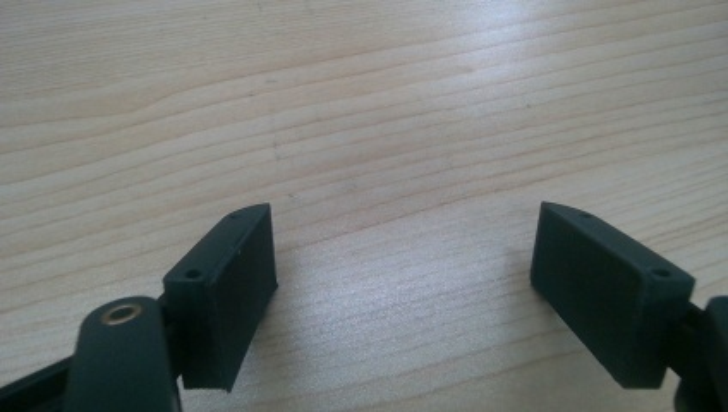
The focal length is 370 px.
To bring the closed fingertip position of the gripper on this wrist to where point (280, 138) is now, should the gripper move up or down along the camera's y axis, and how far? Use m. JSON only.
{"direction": "up", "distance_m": 0.032}

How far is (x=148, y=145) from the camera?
5.23 inches

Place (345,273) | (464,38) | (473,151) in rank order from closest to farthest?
(345,273)
(473,151)
(464,38)

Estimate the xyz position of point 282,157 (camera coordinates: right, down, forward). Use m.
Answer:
(-0.029, -0.017, 0.130)

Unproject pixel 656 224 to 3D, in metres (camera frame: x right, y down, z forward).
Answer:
(0.093, 0.006, 0.118)

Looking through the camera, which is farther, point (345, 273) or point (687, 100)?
point (687, 100)

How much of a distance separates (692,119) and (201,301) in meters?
0.175

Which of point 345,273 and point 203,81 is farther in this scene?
point 203,81

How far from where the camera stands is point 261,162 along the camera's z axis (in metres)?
0.129

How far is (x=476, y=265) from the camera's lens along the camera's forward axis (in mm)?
112

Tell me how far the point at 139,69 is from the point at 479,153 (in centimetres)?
13.8

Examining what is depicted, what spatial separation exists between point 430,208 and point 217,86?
0.314ft

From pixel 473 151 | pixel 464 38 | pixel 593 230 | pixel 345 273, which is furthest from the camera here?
pixel 464 38

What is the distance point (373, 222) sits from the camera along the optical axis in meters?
0.119

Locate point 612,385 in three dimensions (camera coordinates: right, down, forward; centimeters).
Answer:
(6.4, 4.7, 9.6)

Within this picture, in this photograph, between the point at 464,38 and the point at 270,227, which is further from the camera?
the point at 464,38

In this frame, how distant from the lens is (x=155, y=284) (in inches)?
4.30

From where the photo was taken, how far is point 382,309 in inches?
4.17

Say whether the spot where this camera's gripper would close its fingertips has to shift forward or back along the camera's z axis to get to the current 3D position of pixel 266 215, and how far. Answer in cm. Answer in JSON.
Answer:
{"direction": "back", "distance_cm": 2.5}

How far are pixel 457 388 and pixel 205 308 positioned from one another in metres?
0.068

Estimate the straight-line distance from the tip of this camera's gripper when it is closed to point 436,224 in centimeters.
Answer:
1.4

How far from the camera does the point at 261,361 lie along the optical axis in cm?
10.0

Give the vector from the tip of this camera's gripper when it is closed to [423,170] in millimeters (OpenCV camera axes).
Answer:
(11, -20, 14)

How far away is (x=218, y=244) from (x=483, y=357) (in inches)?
2.91

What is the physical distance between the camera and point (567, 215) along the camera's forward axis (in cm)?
8.4

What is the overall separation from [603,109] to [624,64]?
2.8 centimetres

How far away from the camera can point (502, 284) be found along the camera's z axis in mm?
109
